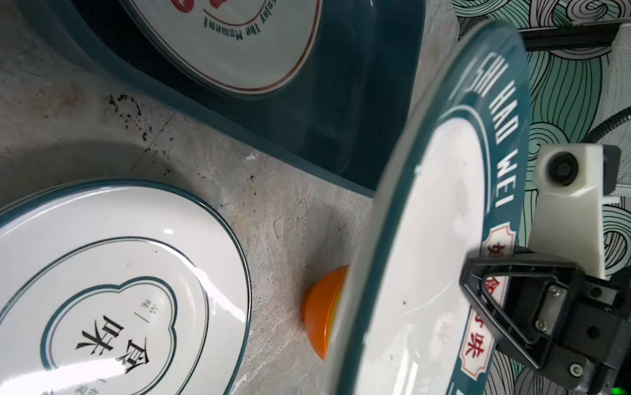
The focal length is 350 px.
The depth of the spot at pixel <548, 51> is 0.747 m.
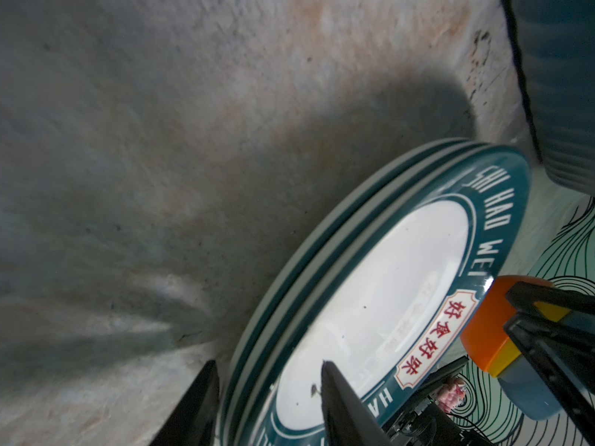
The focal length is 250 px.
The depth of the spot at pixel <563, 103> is 0.151 m.
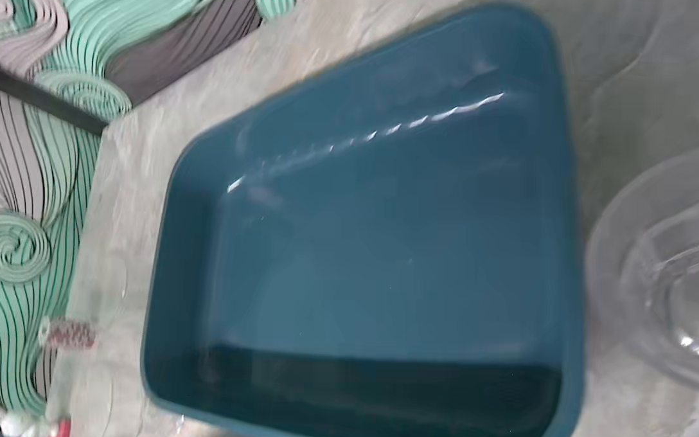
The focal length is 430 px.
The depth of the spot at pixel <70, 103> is 0.745 m.
